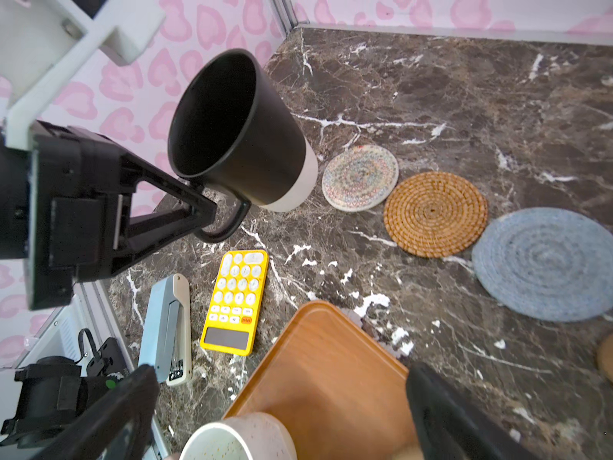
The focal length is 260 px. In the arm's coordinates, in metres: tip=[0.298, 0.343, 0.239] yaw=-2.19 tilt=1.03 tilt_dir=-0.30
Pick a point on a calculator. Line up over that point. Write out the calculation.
Calculator: at (232, 317)
Spot straight below the gripper: (373, 375)
Gap right in the picture ≈ -0.177 m
Gap up in the picture ≈ 0.069 m
Picture right, in the arm's axes = (cos(yaw), sin(yaw)) = (cos(-2.19), sin(-2.19)) = (-0.580, -0.814)
Picture up, in the arm's axes = (-sin(yaw), cos(yaw)) = (0.814, -0.580)
Move = gap right * picture right + gap up * picture up = -0.177 * (-0.580, -0.814) + 0.069 * (0.814, -0.580) = (0.159, 0.104) m
Target = tip + move = (0.298, 0.343) + (0.159, 0.104) = (0.457, 0.447) m
Length of the move = sqrt(0.159^2 + 0.104^2) = 0.190 m
Lined up before the move (within 0.02 m)? 0.190 >= 0.02, so no
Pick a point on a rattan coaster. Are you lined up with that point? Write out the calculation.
Rattan coaster: at (436, 205)
Spot straight below the gripper: (373, 375)
Gap right in the picture ≈ 0.102 m
Gap up in the picture ≈ 0.170 m
Picture right, in the arm's axes = (cos(yaw), sin(yaw)) = (cos(-2.19), sin(-2.19)) = (-0.580, -0.814)
Picture up, in the arm's axes = (-sin(yaw), cos(yaw)) = (0.814, -0.580)
Move = gap right * picture right + gap up * picture up = 0.102 * (-0.580, -0.814) + 0.170 * (0.814, -0.580) = (0.079, -0.182) m
Target = tip + move = (0.298, 0.343) + (0.079, -0.182) = (0.377, 0.161) m
Length of the move = sqrt(0.079^2 + (-0.182)^2) = 0.198 m
Lined up (within 0.02 m)? 0.198 >= 0.02, so no
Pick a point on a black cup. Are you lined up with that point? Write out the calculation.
Black cup: at (240, 150)
Spot straight below the gripper: (373, 375)
Gap right in the picture ≈ -0.025 m
Gap up in the picture ≈ 0.114 m
Picture right, in the arm's axes = (cos(yaw), sin(yaw)) = (cos(-2.19), sin(-2.19)) = (-0.580, -0.814)
Picture up, in the arm's axes = (-sin(yaw), cos(yaw)) = (0.814, -0.580)
Move = gap right * picture right + gap up * picture up = -0.025 * (-0.580, -0.814) + 0.114 * (0.814, -0.580) = (0.107, -0.046) m
Target = tip + move = (0.298, 0.343) + (0.107, -0.046) = (0.405, 0.297) m
Length of the move = sqrt(0.107^2 + (-0.046)^2) = 0.116 m
Lined up (within 0.02 m)? 0.116 >= 0.02, so no
